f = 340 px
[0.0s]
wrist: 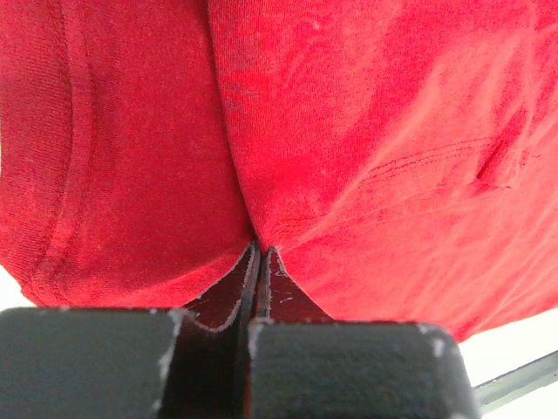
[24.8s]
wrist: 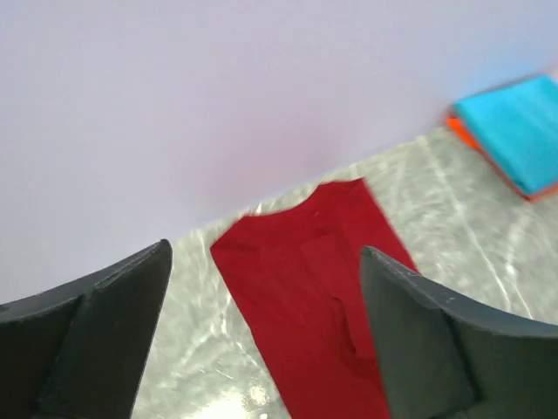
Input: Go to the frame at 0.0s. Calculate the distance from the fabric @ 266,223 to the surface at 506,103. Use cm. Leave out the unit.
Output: 13.9
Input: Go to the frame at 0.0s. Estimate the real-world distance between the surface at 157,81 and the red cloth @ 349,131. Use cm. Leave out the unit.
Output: 8.1
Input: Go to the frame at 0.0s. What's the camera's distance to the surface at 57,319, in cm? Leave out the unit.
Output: 3.3
